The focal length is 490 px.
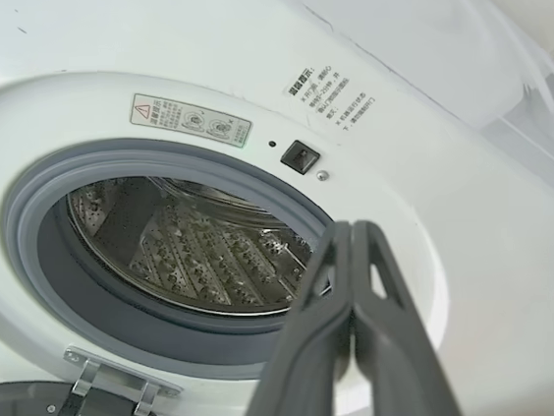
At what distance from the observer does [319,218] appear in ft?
1.32

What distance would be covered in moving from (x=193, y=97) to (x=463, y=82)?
198 millimetres

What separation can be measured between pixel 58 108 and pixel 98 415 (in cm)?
38.8

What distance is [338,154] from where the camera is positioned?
353mm

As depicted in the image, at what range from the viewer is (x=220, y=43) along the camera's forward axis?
0.29m

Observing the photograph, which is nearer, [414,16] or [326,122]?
[326,122]

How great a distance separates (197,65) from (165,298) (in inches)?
16.81

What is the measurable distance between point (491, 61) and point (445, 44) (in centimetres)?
10.1

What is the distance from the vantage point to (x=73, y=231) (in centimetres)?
57.1

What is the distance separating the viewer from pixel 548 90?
54.2 centimetres

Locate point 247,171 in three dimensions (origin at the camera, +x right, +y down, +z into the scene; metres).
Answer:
(-0.023, -0.029, 0.382)

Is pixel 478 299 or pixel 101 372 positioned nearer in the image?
pixel 478 299

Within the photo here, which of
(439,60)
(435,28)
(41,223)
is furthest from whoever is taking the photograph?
(41,223)

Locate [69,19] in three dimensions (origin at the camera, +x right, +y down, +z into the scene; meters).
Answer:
(-0.121, -0.111, 0.300)

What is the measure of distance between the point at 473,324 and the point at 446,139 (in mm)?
208

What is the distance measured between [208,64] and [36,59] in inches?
4.37

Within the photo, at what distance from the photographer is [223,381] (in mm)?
611

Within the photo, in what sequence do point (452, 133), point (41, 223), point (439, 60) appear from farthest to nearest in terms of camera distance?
1. point (41, 223)
2. point (439, 60)
3. point (452, 133)

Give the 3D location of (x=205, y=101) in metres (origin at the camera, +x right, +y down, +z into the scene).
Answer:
(-0.048, -0.073, 0.343)

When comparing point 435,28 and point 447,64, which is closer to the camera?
point 447,64

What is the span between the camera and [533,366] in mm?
461

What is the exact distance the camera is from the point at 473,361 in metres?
0.47

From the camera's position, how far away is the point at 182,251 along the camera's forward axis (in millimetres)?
739
